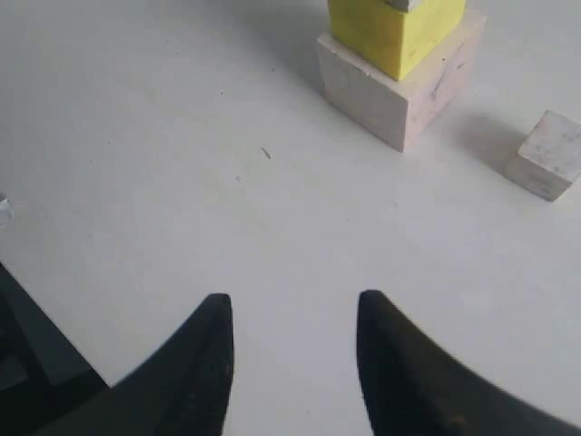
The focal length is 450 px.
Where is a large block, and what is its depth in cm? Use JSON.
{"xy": [394, 109], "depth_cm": 30.6}
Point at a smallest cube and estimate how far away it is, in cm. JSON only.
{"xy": [546, 165], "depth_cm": 29.1}
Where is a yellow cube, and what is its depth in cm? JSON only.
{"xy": [392, 38], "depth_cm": 25.7}
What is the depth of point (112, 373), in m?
0.345
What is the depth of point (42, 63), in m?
0.471
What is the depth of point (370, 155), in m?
0.361
